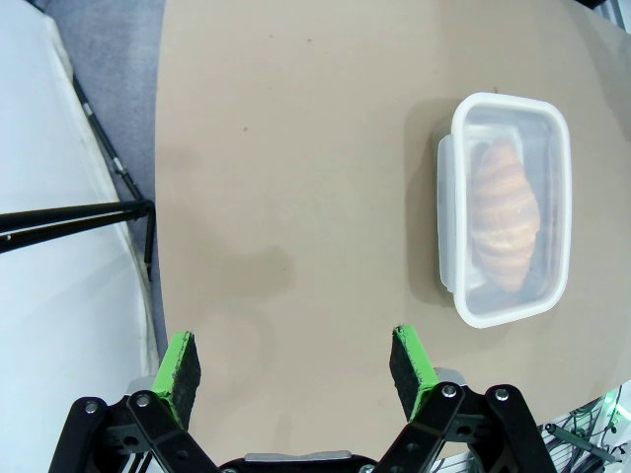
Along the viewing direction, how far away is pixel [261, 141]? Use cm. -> 29
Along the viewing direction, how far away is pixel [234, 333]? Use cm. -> 30
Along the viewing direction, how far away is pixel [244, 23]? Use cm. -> 27
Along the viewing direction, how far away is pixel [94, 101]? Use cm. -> 96
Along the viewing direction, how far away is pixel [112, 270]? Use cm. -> 89
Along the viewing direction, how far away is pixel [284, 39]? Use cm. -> 28
